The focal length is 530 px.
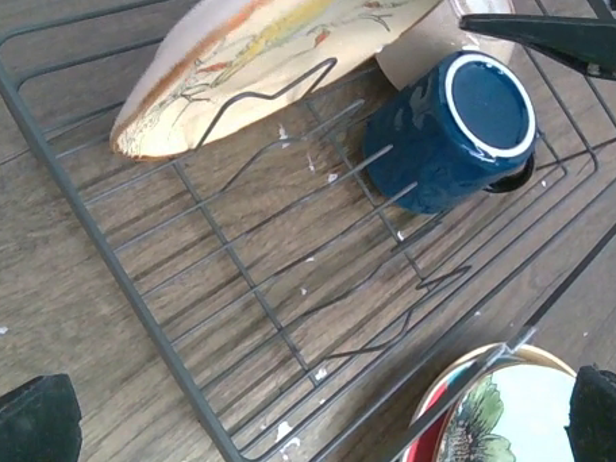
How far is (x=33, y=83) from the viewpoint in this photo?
310 mm

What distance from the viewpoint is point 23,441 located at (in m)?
0.08

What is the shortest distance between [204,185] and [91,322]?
10.5cm

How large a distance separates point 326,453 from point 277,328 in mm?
80

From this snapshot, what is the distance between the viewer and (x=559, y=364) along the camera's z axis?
0.38 meters

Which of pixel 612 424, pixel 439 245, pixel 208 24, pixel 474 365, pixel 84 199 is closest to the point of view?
pixel 612 424

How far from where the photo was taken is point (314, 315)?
1.138 ft

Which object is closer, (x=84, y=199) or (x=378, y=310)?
(x=84, y=199)

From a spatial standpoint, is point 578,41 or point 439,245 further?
point 439,245

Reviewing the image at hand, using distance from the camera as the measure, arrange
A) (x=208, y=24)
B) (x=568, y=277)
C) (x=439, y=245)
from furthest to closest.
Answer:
(x=568, y=277) → (x=439, y=245) → (x=208, y=24)

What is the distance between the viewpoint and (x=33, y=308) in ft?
0.92

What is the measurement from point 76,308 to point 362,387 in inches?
7.14

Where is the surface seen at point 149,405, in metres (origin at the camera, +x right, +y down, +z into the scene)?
(-0.086, 0.095, 0.291)

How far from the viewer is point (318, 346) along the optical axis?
34.2 centimetres

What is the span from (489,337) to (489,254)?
2.61 inches

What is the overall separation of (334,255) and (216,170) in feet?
0.32

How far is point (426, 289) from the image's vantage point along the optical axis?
1.278ft

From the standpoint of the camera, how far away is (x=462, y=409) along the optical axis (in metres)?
0.33

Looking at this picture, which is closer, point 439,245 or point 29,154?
point 29,154

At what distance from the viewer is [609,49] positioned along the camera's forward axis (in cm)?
18.5

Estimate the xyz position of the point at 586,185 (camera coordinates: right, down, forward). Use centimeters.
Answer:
(27.1, -4.4, 50.3)

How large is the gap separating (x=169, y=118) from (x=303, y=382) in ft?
0.59

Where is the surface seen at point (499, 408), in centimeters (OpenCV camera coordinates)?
(12.7, 11.7, 35.0)
